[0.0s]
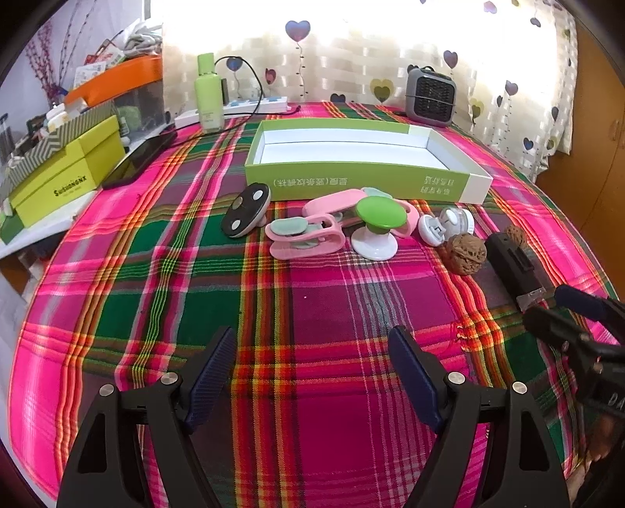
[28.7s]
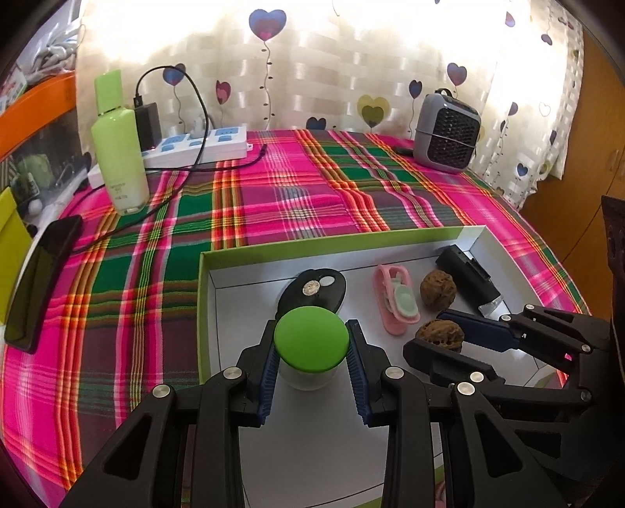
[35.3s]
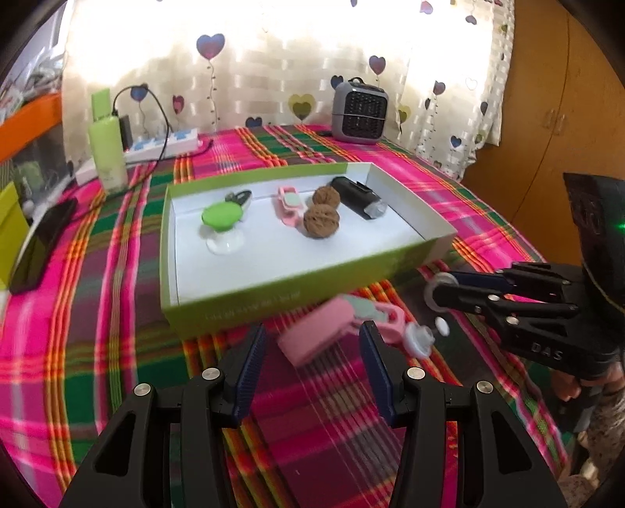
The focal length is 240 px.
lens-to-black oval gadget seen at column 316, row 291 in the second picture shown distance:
134 millimetres.
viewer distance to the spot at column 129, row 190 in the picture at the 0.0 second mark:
229 millimetres.
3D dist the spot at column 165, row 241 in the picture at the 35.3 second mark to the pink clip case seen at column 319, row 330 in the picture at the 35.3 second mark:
121 millimetres.
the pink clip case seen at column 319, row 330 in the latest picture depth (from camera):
128 millimetres.
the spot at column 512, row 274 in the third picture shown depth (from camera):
141 millimetres.
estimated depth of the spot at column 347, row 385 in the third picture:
128 millimetres.
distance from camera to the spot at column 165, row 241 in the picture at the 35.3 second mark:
146 millimetres.
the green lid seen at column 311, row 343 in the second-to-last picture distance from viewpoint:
98 millimetres.
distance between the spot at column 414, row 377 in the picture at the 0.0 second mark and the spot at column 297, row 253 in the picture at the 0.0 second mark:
103 millimetres.
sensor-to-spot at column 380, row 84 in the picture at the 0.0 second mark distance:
507 millimetres.
